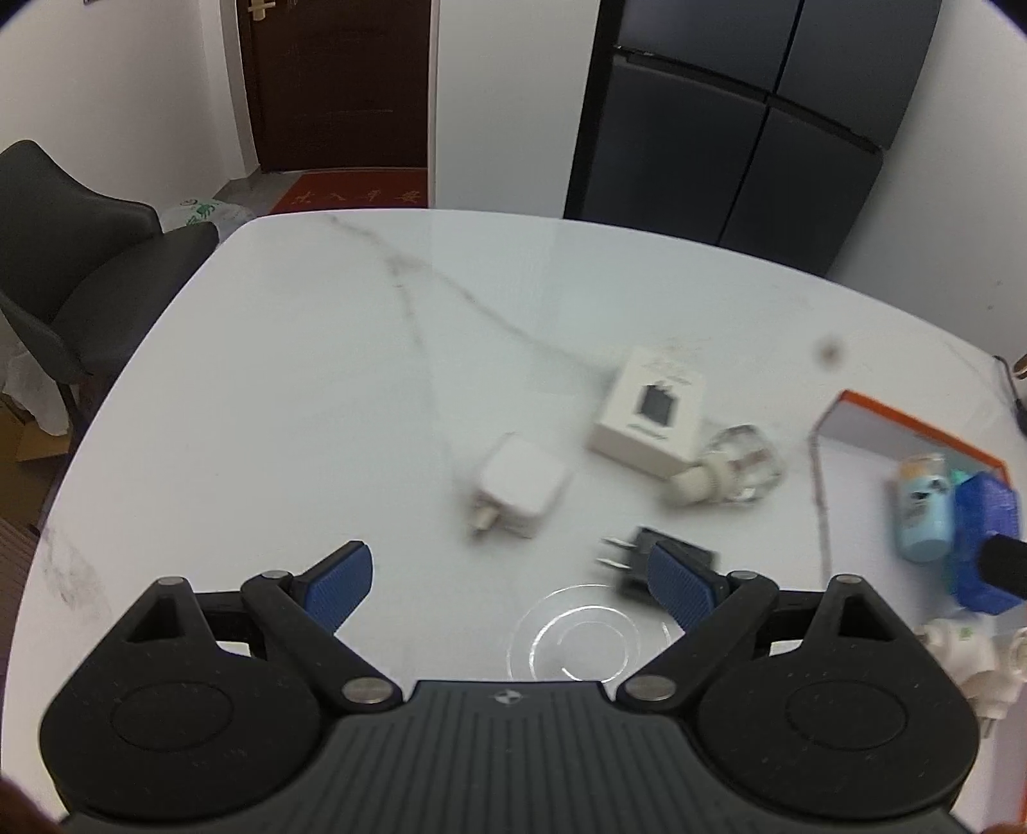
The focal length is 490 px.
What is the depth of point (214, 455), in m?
0.255
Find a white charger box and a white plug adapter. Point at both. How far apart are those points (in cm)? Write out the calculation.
White charger box: pixel (647, 426), depth ≈ 26.3 cm
White plug adapter: pixel (522, 479), depth ≈ 23.7 cm
Difference across the image ≈ 7.6 cm
Depth difference = 26.3 - 23.7 = 2.6 cm
Total distance = sqrt(difference across the image^2 + depth difference^2) = sqrt(7.6^2 + 2.6^2) = 8.0 cm
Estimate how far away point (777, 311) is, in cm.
39.0
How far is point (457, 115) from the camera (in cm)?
89.9
